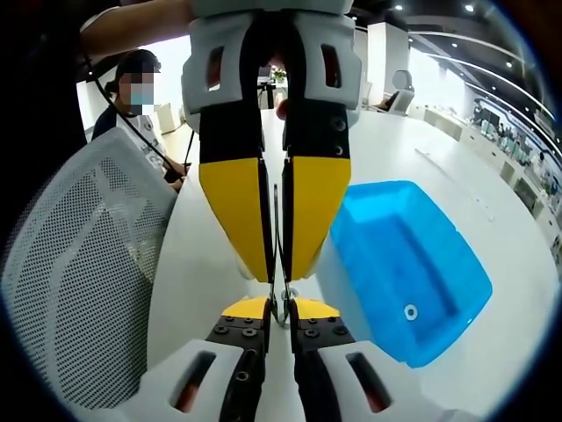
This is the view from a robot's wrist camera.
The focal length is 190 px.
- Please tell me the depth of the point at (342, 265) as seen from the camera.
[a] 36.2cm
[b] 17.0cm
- b
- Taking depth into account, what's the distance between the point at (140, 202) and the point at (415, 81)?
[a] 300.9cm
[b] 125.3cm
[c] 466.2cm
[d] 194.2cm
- c
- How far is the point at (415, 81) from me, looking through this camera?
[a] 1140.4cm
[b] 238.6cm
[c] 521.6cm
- b
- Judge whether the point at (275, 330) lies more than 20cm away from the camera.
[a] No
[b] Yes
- a
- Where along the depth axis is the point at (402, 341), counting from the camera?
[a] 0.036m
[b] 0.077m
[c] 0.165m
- b
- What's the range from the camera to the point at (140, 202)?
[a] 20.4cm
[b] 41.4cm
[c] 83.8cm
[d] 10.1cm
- a
